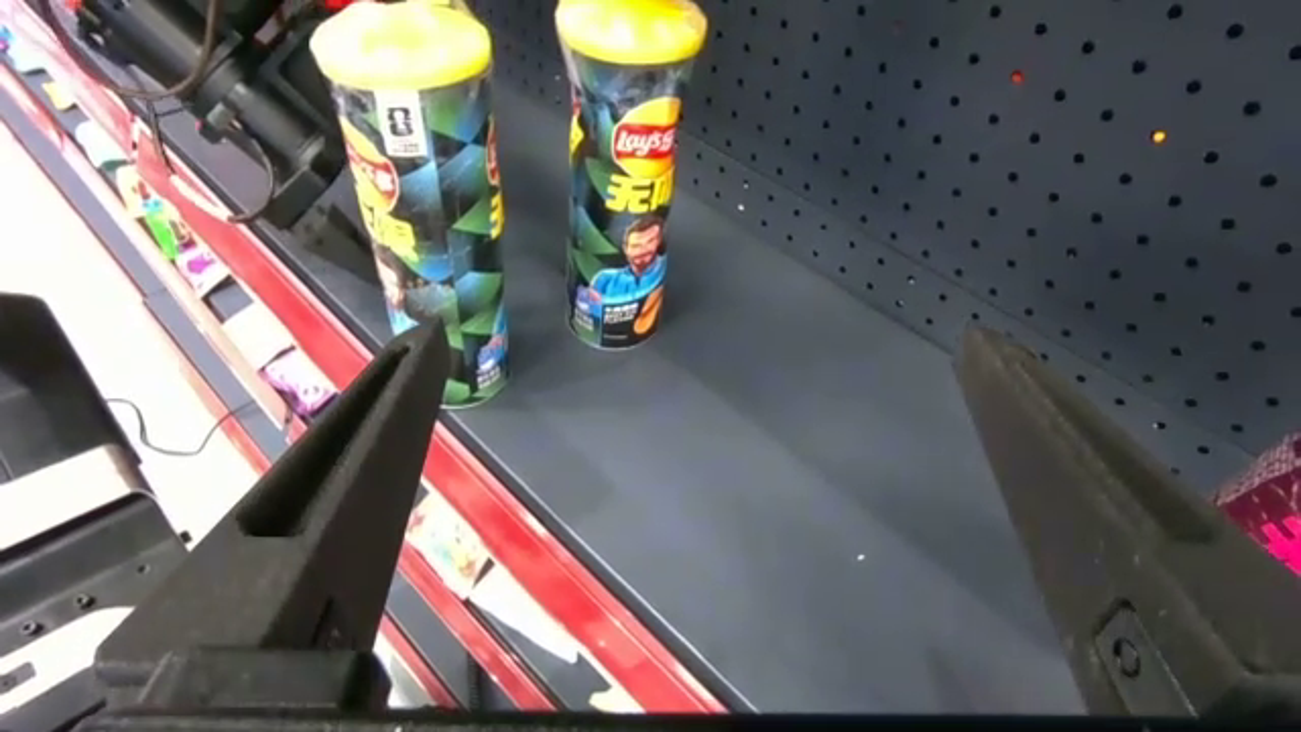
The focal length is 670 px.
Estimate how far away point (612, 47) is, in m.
0.29
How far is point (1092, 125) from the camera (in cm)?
35.1
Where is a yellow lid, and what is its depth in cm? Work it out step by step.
Position in the image: (625, 31)
Edges: (560, 32), (706, 32)
Span in pixels = 706 - 560 = 146 px
True span ≈ 6.6 cm
Depth = focal length × true span / span in pixels = 670 × 6.6 / 146 = 30.3 cm
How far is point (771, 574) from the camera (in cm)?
35.4
